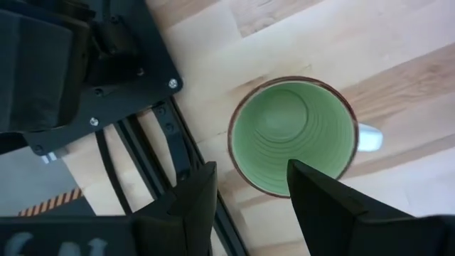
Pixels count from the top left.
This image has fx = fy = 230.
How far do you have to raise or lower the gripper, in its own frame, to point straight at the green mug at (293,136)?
1.5 in down
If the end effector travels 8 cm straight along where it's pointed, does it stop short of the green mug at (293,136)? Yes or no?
Yes
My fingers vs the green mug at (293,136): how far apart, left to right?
2.4 in right
